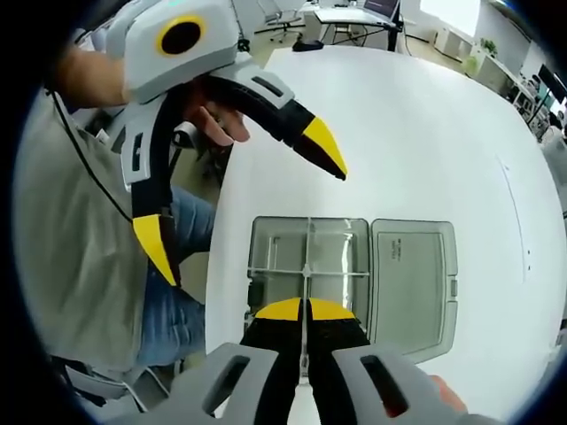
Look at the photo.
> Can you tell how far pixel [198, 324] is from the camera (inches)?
Roughly 13.5 inches.
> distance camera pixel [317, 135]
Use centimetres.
I'd say 11.7 centimetres.
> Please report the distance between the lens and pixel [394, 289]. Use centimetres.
Somewhere near 17.4 centimetres.
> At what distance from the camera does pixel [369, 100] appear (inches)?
Maybe 11.8 inches.
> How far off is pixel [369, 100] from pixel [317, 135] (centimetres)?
I'd say 28.5 centimetres.
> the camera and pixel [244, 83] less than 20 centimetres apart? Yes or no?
Yes
